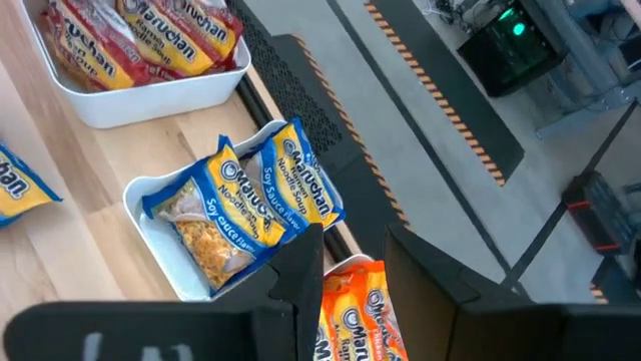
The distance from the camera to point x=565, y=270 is 210cm.
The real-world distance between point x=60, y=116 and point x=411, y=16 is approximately 233cm.
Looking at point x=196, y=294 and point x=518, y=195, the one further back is point x=518, y=195.
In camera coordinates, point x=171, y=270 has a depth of 34cm.
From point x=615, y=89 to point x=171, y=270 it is 269cm.
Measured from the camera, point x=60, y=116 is 35cm away.
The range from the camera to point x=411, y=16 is 222cm.
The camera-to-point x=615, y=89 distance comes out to 201cm.
